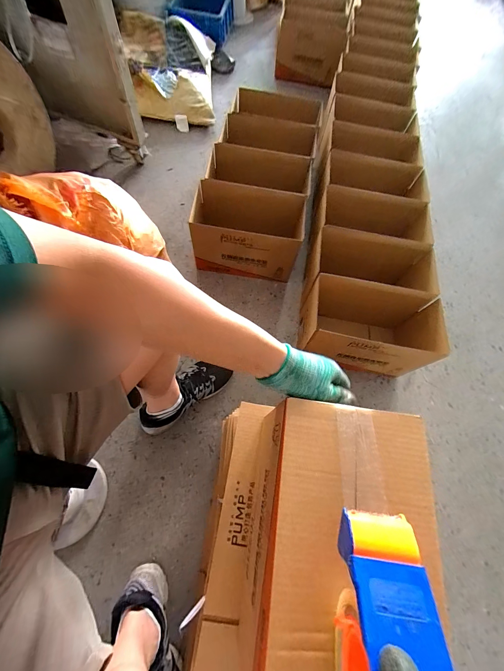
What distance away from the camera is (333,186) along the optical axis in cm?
87.0

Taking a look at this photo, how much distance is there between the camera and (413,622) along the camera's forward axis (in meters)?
0.196

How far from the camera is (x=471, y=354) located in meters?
0.907

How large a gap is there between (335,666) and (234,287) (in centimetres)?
89.4

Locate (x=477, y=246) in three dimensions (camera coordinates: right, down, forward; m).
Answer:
(0.944, -0.375, 1.131)

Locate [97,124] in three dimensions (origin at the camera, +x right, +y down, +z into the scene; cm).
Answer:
(-58.7, -80.3, 102.6)

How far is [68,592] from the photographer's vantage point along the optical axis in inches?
14.86

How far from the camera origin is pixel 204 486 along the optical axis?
0.699 meters

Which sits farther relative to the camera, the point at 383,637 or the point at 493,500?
the point at 493,500

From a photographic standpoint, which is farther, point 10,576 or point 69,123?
point 69,123

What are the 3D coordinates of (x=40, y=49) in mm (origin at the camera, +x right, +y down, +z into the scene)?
(-693, -936, 883)

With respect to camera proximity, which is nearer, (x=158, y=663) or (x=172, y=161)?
(x=158, y=663)

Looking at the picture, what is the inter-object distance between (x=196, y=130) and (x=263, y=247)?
843 mm

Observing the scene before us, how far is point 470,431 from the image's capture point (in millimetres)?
802

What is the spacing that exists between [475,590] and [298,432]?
0.764 metres

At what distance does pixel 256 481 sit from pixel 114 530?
437 mm

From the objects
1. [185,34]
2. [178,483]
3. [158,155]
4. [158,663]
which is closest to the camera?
[158,663]

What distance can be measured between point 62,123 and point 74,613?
4.671 feet

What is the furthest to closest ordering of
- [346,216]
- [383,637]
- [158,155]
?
[158,155] > [346,216] > [383,637]

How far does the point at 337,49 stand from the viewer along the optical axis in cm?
145.9

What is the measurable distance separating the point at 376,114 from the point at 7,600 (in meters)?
1.632

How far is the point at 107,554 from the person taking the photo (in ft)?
2.083

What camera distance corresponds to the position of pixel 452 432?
31.49 inches
